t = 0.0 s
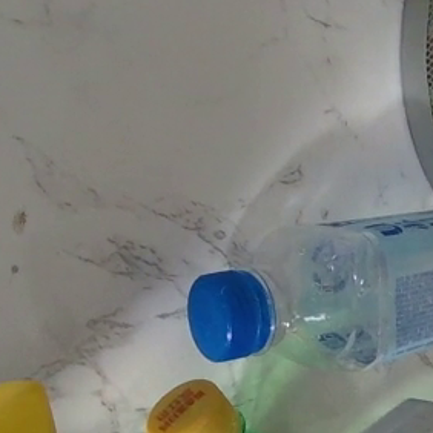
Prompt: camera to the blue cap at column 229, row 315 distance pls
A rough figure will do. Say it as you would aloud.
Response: twenty-one centimetres

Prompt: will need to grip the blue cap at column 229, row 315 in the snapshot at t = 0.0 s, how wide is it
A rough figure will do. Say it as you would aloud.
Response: three centimetres

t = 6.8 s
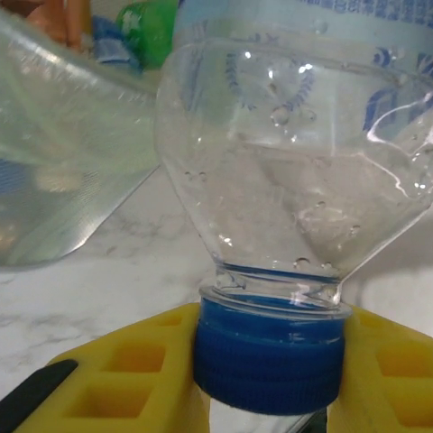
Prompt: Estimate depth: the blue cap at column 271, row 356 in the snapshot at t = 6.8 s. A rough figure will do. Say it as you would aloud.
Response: six centimetres

